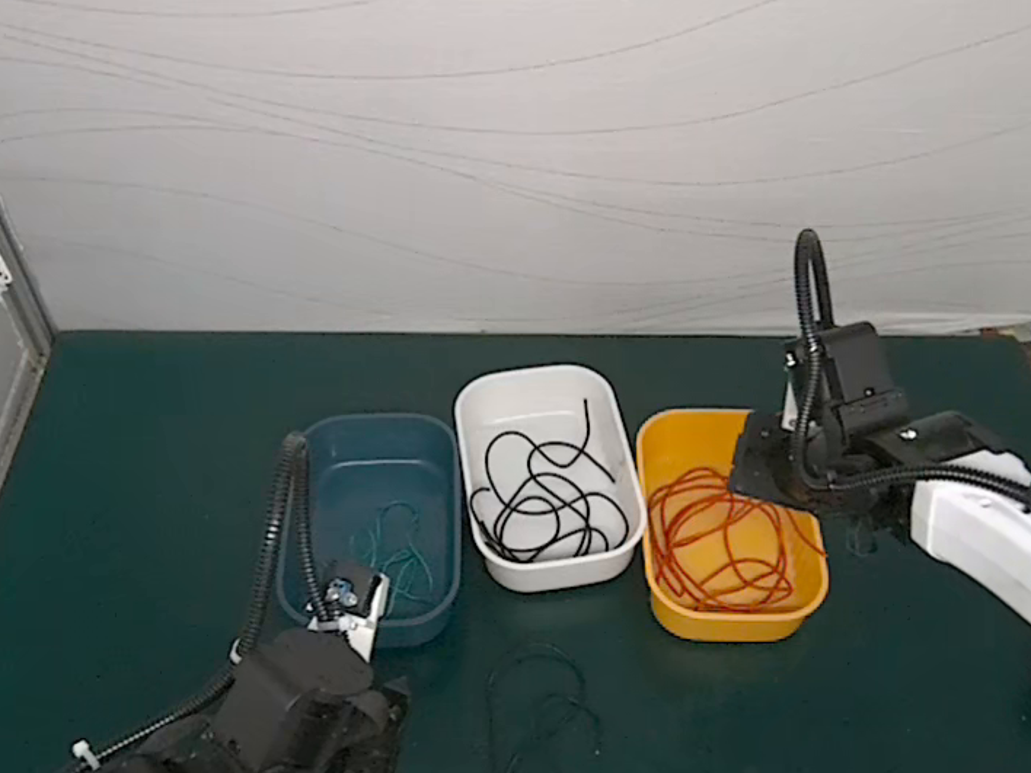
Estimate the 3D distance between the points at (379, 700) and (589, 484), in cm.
56.0
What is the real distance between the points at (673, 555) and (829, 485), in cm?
36.8
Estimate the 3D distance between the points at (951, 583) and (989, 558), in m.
0.033
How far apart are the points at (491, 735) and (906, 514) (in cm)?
44.6
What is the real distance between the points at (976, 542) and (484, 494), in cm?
53.0
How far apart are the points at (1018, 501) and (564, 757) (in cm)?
46.3
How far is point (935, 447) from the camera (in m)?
0.651
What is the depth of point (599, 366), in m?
1.129
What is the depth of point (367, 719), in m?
0.565
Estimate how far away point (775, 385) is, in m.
0.743
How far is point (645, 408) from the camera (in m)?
1.074
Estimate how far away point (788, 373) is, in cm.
72.6
